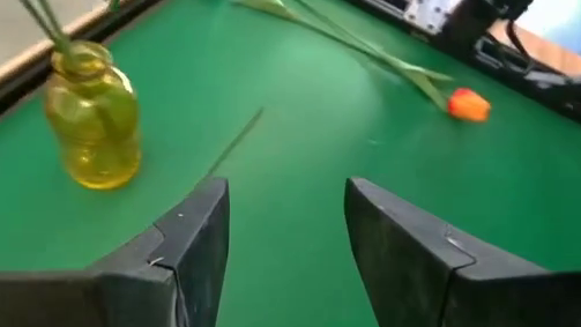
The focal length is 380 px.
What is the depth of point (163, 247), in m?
0.07
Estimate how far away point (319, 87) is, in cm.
44.8
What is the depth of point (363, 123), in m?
0.43
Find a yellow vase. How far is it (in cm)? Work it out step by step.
Position in the image: (91, 105)
Opposite edges: (53, 128), (137, 100)
Span in pixels = √((137 − 53)² + (128 − 100)²) = 89 px
True span ≈ 5.9 cm
Distance = focal length × true span ÷ span in pixels = 380 × 5.9 ÷ 89 = 25.2 cm
